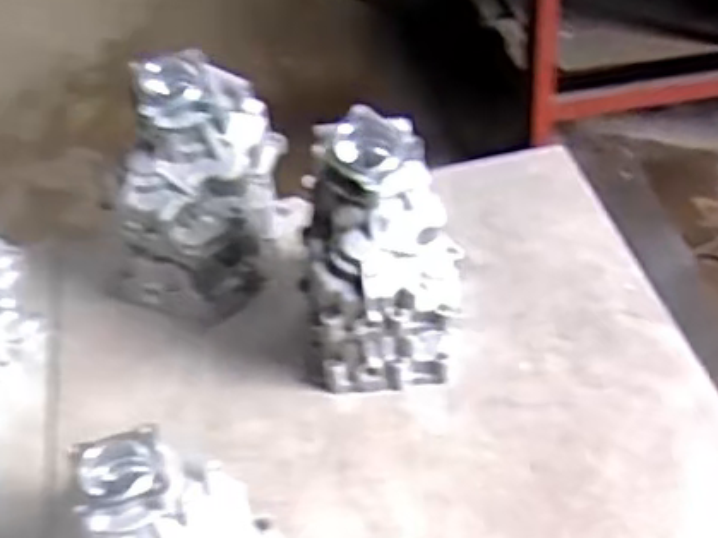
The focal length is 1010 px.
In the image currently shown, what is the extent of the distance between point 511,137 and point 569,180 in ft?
2.361

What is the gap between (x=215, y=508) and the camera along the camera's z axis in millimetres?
1030

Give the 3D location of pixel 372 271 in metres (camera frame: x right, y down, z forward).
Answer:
(0.015, 0.003, 1.131)

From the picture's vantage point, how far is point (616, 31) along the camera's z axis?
6.857ft

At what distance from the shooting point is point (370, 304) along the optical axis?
1.132 m

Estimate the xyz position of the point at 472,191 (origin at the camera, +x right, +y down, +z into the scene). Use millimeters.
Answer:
(165, -114, 1466)

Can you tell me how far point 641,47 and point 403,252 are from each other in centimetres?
110.5

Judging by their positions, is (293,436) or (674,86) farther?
(674,86)

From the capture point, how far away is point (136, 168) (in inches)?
49.50

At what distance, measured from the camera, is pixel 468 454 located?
3.852 ft

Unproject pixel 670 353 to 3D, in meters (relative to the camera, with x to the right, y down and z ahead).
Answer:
(0.375, 0.102, 1.213)

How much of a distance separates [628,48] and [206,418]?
1.255 meters

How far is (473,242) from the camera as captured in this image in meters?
1.397

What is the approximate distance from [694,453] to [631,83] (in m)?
1.153

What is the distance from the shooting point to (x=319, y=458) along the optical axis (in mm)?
1193

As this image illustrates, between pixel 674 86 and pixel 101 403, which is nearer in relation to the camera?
pixel 101 403

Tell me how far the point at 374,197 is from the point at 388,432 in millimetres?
305

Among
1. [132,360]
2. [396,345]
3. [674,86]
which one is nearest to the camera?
[396,345]

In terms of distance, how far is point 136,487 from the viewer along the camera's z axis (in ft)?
3.102

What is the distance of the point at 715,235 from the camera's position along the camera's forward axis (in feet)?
6.304

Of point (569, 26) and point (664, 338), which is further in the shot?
point (569, 26)

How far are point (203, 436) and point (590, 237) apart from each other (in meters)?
0.587

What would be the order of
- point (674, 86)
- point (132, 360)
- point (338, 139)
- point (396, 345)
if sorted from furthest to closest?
point (674, 86) > point (132, 360) > point (396, 345) > point (338, 139)
